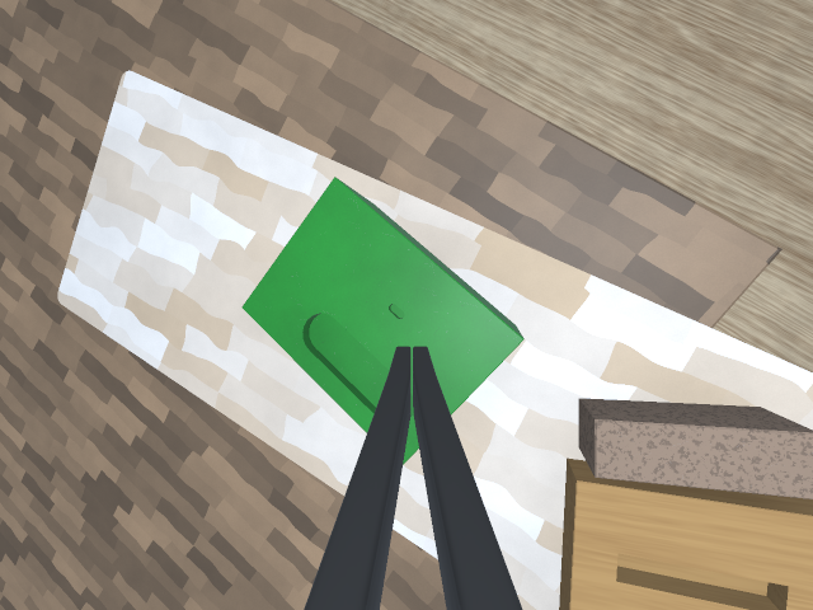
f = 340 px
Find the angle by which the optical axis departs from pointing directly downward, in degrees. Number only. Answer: 15
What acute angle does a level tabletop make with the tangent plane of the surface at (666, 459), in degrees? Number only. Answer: 0
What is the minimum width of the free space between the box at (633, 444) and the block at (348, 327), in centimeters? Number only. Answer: 5.7
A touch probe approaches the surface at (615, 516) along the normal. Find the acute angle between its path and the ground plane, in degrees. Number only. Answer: 90
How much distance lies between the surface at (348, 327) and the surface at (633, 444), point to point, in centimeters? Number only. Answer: 15.6
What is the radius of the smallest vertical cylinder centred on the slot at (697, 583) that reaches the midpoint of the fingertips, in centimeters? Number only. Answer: 18.2
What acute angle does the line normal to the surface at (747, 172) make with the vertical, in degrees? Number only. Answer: 0
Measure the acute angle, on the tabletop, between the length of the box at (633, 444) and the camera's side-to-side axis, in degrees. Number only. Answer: 2
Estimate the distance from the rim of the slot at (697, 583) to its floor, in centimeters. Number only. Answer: 1.2
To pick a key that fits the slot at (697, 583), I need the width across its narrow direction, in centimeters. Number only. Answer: 1.6
